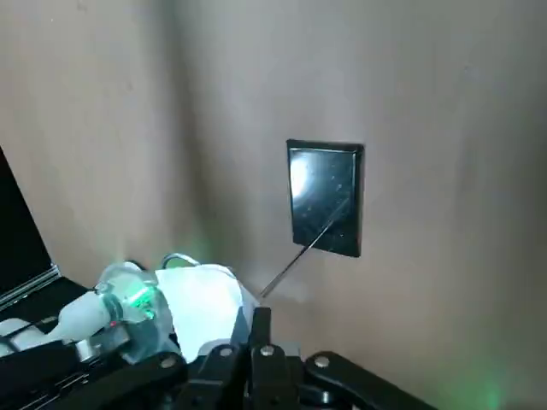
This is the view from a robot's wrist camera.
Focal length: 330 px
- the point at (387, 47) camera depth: 44.1cm.
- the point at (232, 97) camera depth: 60.5cm.
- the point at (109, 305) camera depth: 95.2cm.
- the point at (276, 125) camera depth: 58.1cm.
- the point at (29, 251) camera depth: 141.5cm.
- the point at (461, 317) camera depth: 54.6cm.
